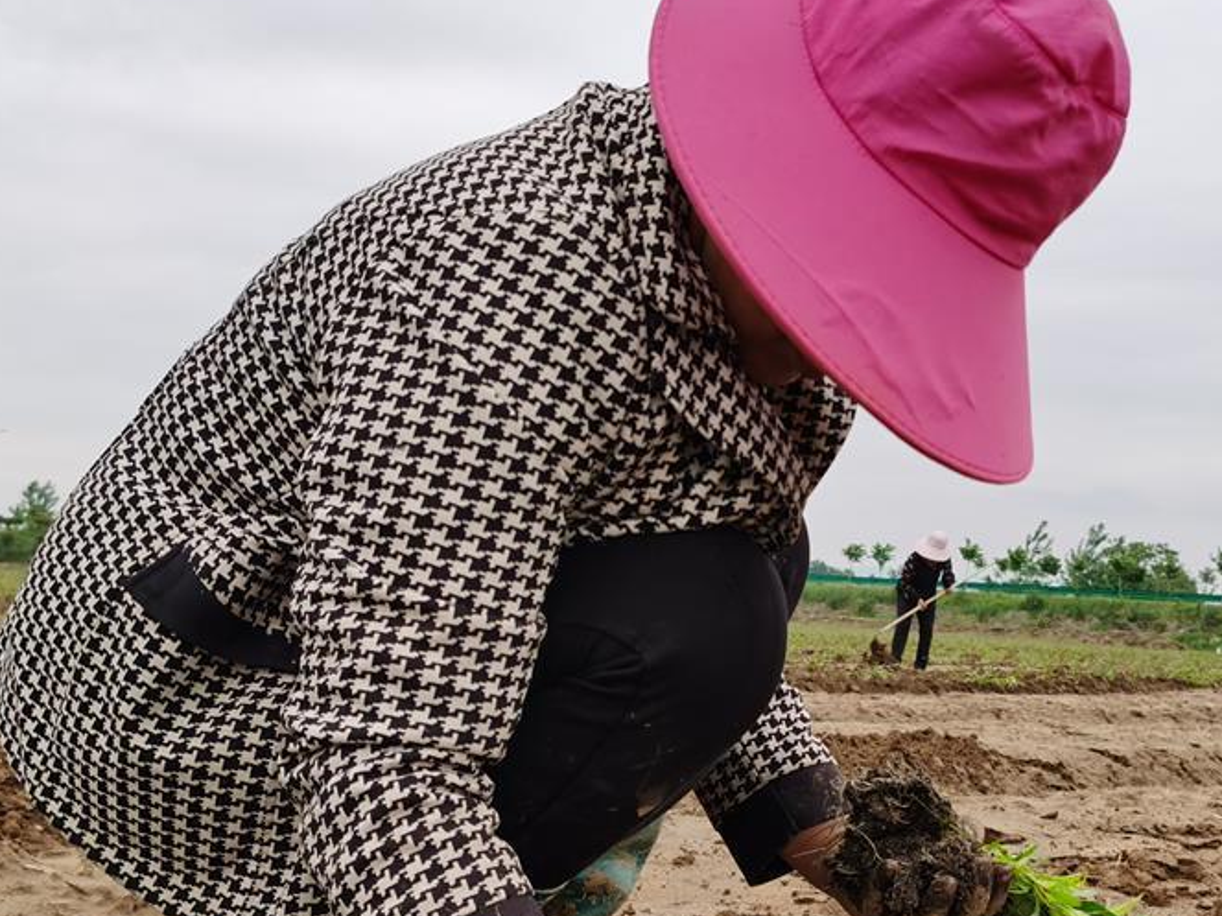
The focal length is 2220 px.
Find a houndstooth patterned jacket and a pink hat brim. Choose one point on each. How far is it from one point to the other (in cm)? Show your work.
Houndstooth patterned jacket: at (393, 550), depth ~ 125.6 cm
Pink hat brim: at (834, 222), depth ~ 127.2 cm
Difference in the image plane ~ 31.4 cm
Depth difference = 127.2 - 125.6 = 1.6 cm
Total distance = sqrt(difference in the image plane**2 + depth difference**2) = sqrt(31.4**2 + 1.6**2) = 31.4 cm
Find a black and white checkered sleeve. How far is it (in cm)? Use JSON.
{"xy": [426, 633], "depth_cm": 125.4}
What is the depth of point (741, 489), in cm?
149.6
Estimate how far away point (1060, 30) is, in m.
1.264
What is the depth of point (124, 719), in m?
1.507
